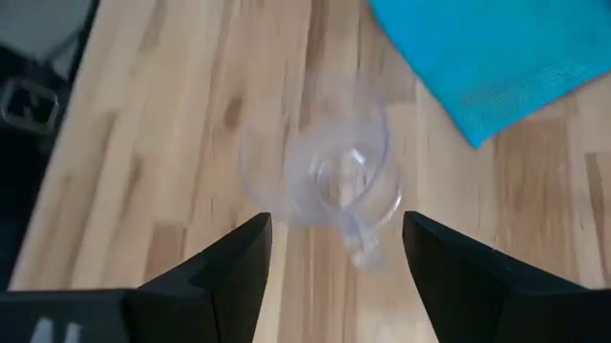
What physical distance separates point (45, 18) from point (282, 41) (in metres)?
0.42

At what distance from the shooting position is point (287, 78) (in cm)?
26.2

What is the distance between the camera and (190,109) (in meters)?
0.29

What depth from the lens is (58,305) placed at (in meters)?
0.03

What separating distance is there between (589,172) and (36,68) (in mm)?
528

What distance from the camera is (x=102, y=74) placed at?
0.36m

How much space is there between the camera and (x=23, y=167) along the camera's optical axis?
1.179ft

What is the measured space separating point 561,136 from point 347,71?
0.15m

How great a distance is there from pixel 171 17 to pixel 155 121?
129mm

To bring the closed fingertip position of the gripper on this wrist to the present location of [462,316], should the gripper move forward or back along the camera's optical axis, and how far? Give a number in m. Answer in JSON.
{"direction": "back", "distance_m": 0.037}

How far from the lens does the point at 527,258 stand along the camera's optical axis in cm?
17.0

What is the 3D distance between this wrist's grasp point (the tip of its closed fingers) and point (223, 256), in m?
0.05

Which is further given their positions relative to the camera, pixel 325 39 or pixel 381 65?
pixel 325 39

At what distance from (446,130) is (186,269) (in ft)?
0.62

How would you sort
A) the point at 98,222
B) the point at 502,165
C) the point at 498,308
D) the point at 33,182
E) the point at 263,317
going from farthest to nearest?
the point at 33,182 → the point at 98,222 → the point at 263,317 → the point at 502,165 → the point at 498,308

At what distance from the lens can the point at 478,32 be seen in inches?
8.29

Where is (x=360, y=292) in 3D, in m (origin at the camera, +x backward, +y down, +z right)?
(-0.197, 0.077, 0.031)

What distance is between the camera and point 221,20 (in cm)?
31.4

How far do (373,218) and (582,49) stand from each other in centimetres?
16.2

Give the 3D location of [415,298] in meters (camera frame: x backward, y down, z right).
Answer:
(-0.185, 0.076, 0.063)

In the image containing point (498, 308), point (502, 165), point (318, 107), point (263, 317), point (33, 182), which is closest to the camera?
point (498, 308)

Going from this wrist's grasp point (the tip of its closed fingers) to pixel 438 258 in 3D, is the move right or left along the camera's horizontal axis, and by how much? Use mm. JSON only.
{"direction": "right", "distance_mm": 23}

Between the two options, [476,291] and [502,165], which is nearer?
[476,291]

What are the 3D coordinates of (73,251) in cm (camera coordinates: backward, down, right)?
(-30.0, 7.7, -23.3)

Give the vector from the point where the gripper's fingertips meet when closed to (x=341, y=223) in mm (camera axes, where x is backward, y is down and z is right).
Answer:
(-104, 17, 10)

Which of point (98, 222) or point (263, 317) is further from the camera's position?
point (98, 222)

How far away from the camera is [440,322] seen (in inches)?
3.20
